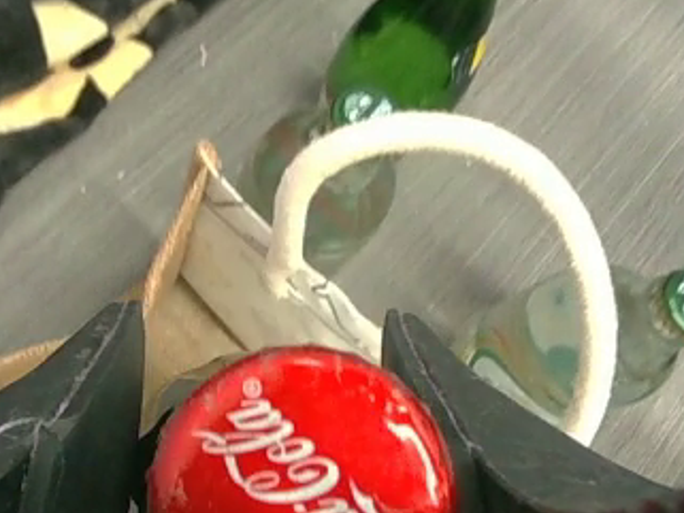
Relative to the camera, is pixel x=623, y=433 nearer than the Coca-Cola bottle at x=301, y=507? no
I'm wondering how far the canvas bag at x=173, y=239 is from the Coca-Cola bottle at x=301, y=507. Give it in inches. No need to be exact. 10 inches
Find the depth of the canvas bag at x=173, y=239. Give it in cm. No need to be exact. 33 centimeters
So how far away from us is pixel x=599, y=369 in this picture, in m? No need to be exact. 0.24 meters
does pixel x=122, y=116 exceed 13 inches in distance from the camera yes
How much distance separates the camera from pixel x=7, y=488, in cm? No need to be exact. 7 centimeters
